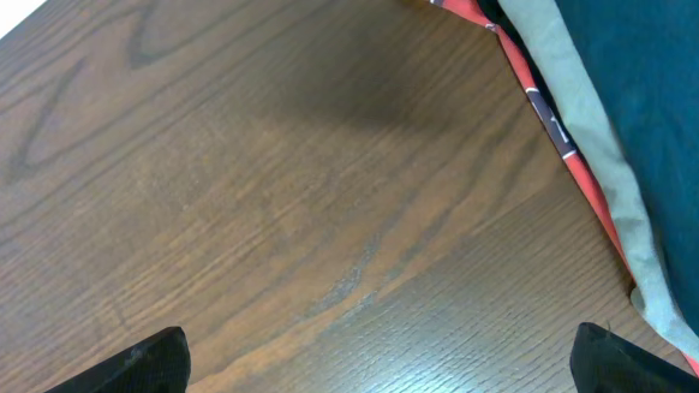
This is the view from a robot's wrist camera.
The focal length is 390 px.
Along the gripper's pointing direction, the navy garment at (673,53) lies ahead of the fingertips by 135 millimeters.
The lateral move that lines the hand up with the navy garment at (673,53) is 145 millimeters right.
